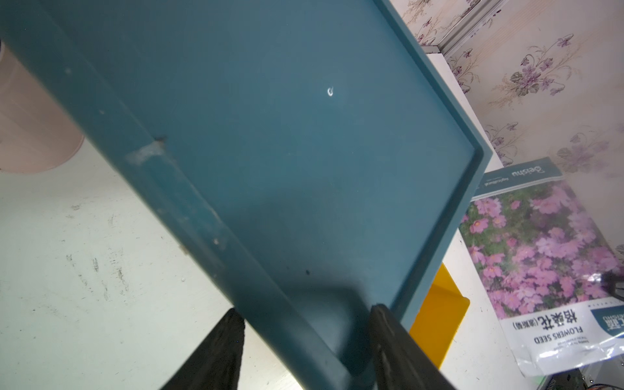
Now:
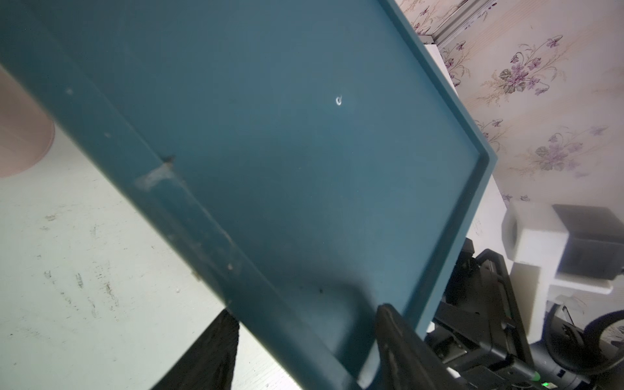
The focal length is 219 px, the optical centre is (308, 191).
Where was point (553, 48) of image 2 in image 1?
[565, 47]
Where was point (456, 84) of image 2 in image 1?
[466, 90]
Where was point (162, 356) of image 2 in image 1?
[165, 342]
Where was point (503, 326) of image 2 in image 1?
moved
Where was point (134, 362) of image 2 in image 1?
[139, 346]
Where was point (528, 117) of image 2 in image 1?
[545, 118]
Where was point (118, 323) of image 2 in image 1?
[126, 307]
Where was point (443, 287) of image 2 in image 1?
moved
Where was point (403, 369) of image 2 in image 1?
on the gripper
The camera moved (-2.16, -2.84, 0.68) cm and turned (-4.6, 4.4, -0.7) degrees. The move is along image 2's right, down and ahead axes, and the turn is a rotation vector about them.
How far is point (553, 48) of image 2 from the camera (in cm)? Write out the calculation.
Same point in image 1: (565, 47)
Lens distortion: small, but non-square pixels can throw off triangulation
Depth by eye ≈ 51.4 cm
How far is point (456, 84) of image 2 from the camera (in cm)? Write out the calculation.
Same point in image 1: (466, 90)
Lens distortion: small, but non-square pixels can throw off triangulation
Depth by eye ≈ 68.4 cm
